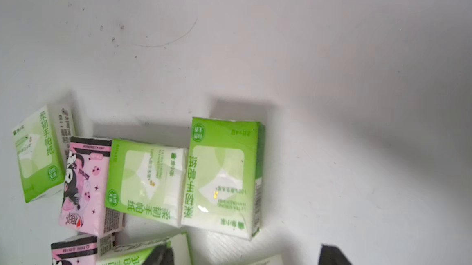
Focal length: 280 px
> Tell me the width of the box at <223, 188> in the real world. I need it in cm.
5.3 cm
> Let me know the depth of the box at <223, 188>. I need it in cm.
18.3 cm
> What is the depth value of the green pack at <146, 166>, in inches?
8.2 in
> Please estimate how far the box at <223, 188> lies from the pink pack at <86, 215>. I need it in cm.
12.5 cm
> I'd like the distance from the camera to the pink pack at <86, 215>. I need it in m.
0.225 m
